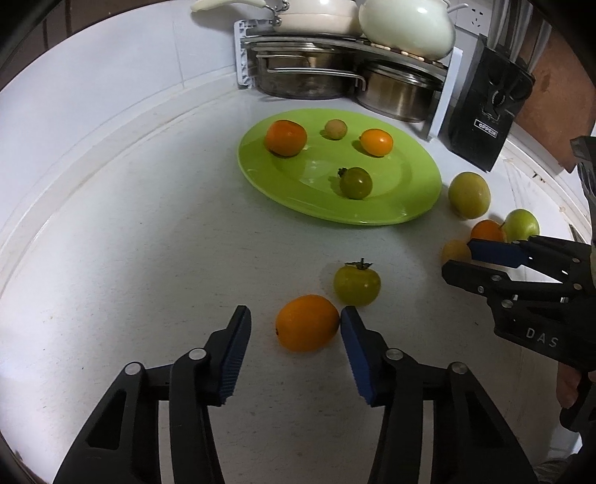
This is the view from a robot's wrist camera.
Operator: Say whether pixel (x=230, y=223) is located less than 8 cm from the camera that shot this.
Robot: No
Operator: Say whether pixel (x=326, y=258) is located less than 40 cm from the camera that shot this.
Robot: Yes
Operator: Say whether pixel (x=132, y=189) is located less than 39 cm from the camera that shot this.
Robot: Yes
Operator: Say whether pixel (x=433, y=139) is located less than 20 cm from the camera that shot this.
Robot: No
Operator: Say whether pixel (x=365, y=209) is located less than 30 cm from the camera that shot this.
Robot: Yes
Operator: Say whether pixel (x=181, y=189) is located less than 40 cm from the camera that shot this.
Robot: Yes
